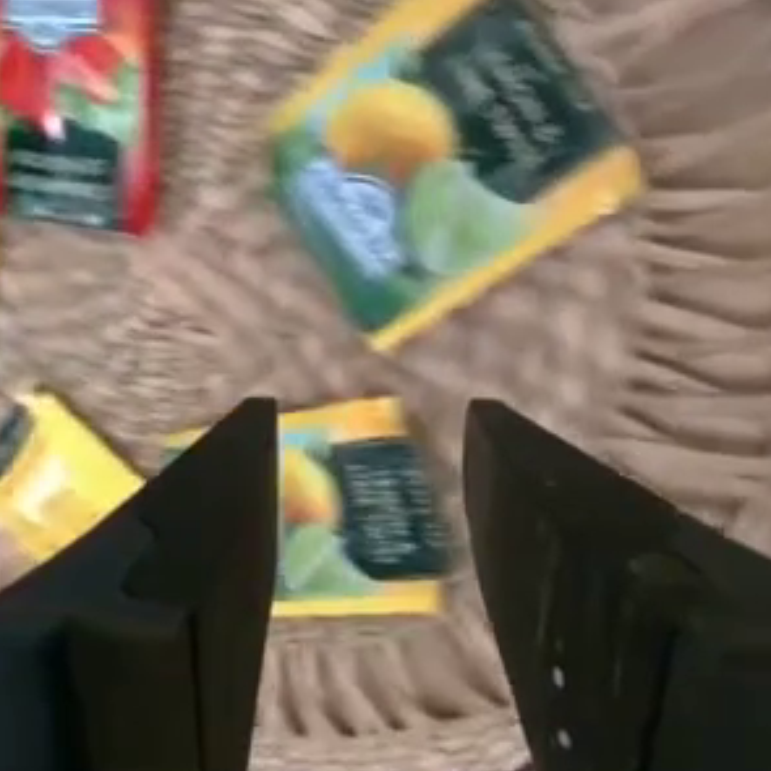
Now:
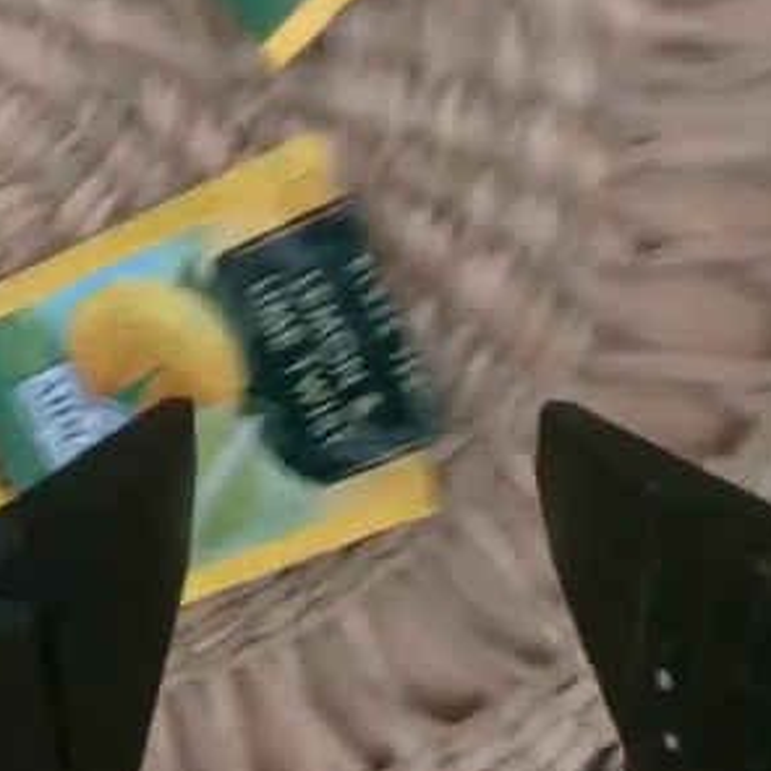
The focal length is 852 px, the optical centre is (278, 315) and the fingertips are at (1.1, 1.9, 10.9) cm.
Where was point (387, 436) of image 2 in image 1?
[418, 566]
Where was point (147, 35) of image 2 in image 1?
[308, 306]
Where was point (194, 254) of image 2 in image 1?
[318, 440]
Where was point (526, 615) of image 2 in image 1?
[495, 677]
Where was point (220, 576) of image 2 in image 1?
[312, 608]
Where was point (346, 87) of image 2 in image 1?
[425, 363]
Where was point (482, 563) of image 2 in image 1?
[471, 641]
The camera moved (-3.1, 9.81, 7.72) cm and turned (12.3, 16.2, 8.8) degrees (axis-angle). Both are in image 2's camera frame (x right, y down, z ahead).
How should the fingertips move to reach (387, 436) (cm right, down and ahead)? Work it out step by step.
Same point in image 1: (418, 566)
Lens distortion: small
Without the rotation = (418, 566) rotated by (-12.3, -16.2, -8.8) degrees = (232, 769)
Disparity in y = 769 - 436 = 333 px
Pixels from centre = 769 - 315 = 454 px
Depth = (focal length * move down - pixels from centre * move ahead) / disparity = (852 * 9.81 - 454 * 7.72) / 333 = (8358.12 - 3504.88) / 333 = 4853.24 / 333 = 14.6 cm
Right of the camera = (x - centre x) * depth / focal length = (387 - 278) * 14.6 / 852 = 1.9 cm
Down from the camera = (y - centre y) * depth / focal length = (436 - 315) * 14.6 / 852 = 2.1 cm
From the fingertips = (right, down, depth) - fingertips = (1.9, 2.1, 14.6) - (1.1, 1.9, 10.9) = (0.8, 0.2, 3.7) cm
Between the fingers? no
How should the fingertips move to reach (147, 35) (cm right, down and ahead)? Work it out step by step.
Same point in image 1: (308, 306)
Lens distortion: small
Without the rotation = (308, 306) rotated by (-12.3, -16.2, -8.8) degrees = (74, 509)
Disparity in y = 509 - 35 = 474 px
Pixels from centre = 509 - 315 = 194 px
Depth = (focal length * move down - pixels from centre * move ahead) / disparity = (852 * 9.81 - 194 * 7.72) / 474 = (8358.12 - 1497.68) / 474 = 6860.44 / 474 = 14.5 cm
Right of the camera = (x - centre x) * depth / focal length = (147 - 278) * 14.5 / 852 = -2.2 cm
Down from the camera = (y - centre y) * depth / focal length = (35 - 315) * 14.5 / 852 = -4.8 cm
From the fingertips = (right, down, depth) - fingertips = (-2.2, -4.8, 14.5) - (1.1, 1.9, 10.9) = (-3.3, -6.7, 3.6) cm
Between the fingers? no
